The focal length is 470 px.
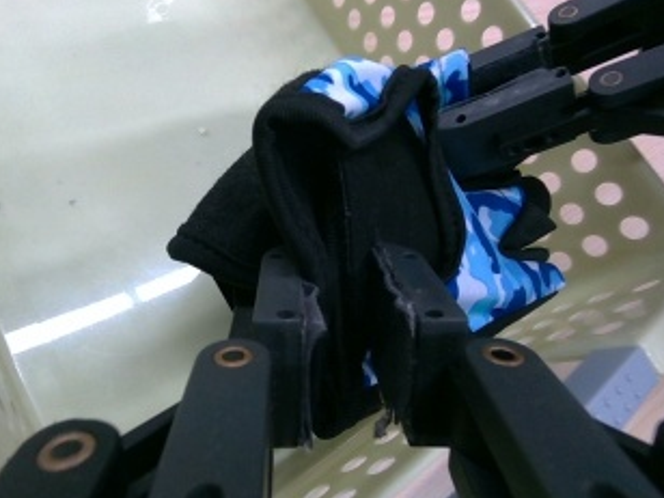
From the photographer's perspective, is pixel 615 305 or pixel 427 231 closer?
pixel 427 231

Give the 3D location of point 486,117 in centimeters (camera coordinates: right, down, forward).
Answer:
(3.9, -3.4, 12.2)

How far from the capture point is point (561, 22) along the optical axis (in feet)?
0.463

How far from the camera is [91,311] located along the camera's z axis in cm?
14.7

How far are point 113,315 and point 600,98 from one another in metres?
0.154

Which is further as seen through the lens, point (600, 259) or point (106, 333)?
point (600, 259)

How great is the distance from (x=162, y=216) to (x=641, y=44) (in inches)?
6.45

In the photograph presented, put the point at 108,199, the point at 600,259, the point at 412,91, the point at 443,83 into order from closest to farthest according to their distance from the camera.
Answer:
the point at 412,91 → the point at 443,83 → the point at 108,199 → the point at 600,259

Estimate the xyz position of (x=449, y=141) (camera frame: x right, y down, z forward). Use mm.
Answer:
(31, -28, 125)

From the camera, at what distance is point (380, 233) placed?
99mm

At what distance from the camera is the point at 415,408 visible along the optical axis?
0.073 m

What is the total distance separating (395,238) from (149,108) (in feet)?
0.437

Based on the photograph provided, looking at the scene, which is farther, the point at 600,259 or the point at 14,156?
the point at 600,259

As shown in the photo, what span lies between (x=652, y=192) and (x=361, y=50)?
144 mm

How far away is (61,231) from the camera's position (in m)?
0.152

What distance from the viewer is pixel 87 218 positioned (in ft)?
0.516

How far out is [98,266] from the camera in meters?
0.153

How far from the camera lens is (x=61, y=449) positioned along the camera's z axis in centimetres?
5.2

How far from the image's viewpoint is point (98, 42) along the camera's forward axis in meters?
0.188

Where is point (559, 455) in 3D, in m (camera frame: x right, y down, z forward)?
(0.024, 0.022, 0.051)

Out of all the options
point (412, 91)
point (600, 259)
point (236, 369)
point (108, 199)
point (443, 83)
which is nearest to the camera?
point (236, 369)

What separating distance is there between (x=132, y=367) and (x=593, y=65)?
17.2 cm

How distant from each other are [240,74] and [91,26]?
65 millimetres
